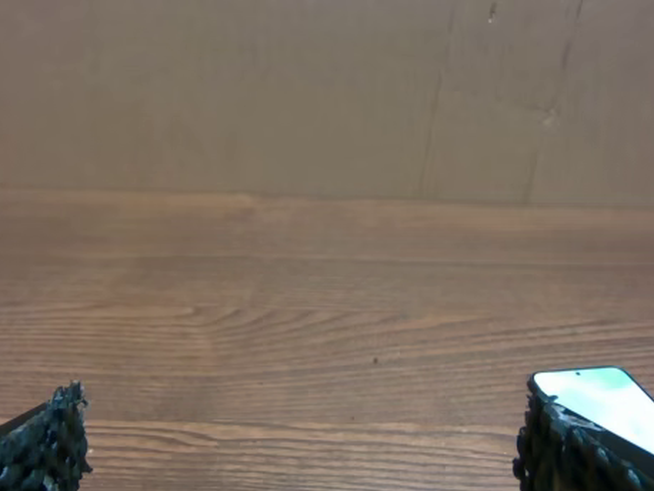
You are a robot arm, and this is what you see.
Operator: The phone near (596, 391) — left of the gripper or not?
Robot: no
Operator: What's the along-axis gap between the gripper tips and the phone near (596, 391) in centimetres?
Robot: 17.8 centimeters
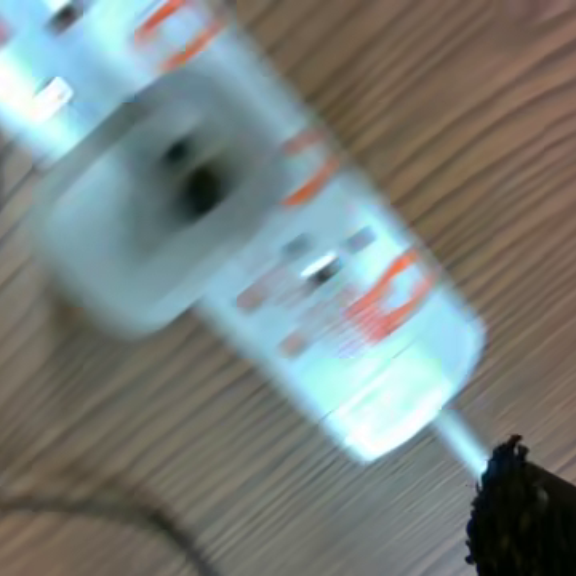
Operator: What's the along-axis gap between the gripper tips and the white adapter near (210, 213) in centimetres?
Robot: 5.5 centimeters
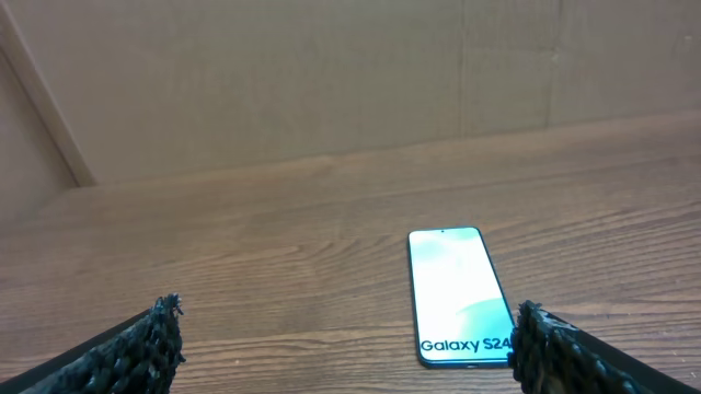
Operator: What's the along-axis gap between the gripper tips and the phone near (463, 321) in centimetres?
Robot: 13.7 centimeters
